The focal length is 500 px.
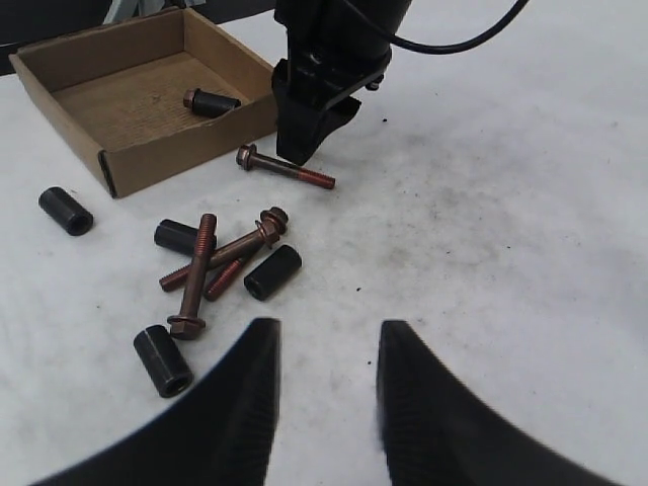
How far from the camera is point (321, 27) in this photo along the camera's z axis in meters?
0.265

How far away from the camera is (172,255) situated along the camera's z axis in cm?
30.9

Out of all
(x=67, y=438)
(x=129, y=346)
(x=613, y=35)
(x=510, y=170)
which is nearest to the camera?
(x=67, y=438)

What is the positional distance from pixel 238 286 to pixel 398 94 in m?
0.250

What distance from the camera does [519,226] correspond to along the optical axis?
348 mm

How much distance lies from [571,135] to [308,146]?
0.827ft

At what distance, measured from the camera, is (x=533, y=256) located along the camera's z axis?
329mm

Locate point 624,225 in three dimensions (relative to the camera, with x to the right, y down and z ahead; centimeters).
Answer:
(21.1, 0.3, 35.5)

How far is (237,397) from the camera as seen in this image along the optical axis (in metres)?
0.080

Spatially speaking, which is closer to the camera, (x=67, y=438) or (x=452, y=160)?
(x=67, y=438)

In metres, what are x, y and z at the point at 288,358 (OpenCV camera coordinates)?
(-0.020, 0.073, 0.267)

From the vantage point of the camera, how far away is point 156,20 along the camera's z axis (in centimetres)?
44.7

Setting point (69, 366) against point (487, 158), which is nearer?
point (69, 366)

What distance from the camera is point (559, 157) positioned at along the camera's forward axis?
0.406 metres

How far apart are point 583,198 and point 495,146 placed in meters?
0.078

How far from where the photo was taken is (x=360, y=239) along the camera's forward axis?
33.0 centimetres

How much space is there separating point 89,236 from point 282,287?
0.416ft
